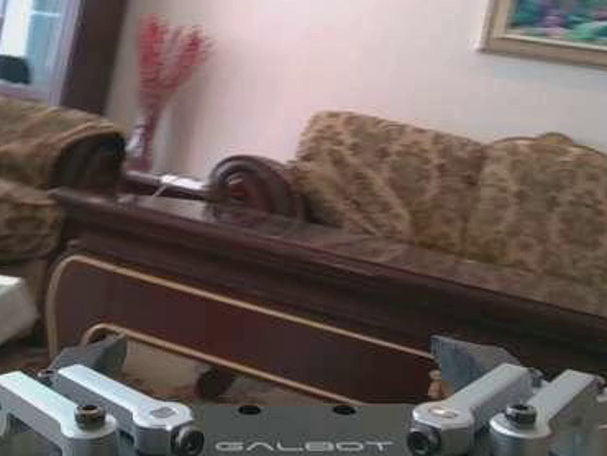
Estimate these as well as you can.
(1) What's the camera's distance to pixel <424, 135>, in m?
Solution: 2.65
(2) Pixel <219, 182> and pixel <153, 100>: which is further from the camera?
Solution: pixel <153, 100>
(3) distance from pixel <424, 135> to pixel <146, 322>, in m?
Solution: 1.90
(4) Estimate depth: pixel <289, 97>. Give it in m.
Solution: 3.06
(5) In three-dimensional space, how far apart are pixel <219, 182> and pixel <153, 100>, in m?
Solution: 1.07
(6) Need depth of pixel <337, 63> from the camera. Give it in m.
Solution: 3.00
